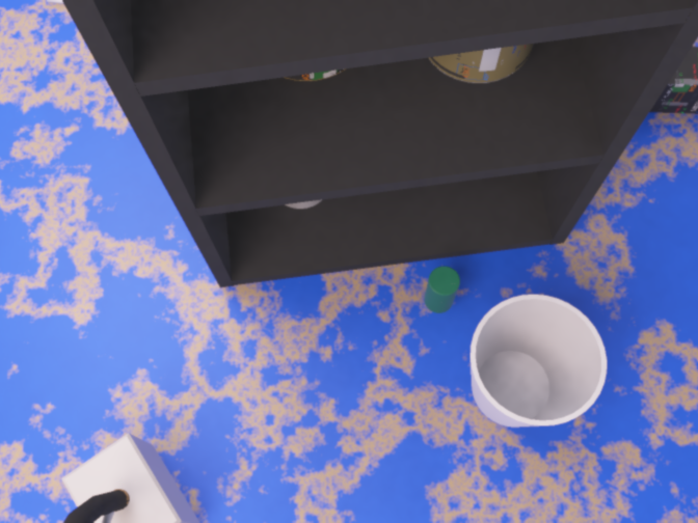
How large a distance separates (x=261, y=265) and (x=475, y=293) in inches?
6.80

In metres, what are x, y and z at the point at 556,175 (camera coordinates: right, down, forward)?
(0.157, -0.065, 0.615)

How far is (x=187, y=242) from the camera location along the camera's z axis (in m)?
0.664

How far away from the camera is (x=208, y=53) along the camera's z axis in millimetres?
371

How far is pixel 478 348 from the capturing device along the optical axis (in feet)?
1.831

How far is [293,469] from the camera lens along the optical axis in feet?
1.971

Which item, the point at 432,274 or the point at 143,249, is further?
the point at 143,249

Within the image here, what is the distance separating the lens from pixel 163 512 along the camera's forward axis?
0.524m

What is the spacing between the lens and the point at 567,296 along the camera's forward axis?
643 mm

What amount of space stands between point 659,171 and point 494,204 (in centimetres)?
14.3

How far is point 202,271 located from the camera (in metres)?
0.655

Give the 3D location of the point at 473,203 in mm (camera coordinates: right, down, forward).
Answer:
(101, -47, 659)

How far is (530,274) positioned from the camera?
2.132ft

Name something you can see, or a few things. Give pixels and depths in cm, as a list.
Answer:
- cylinder (441, 288): 59.5 cm
- cup (536, 362): 62.1 cm

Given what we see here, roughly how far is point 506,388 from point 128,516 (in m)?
0.289

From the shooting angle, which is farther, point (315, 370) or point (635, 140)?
point (635, 140)

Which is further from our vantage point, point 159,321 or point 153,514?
point 159,321

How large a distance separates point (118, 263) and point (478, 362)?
0.993 feet
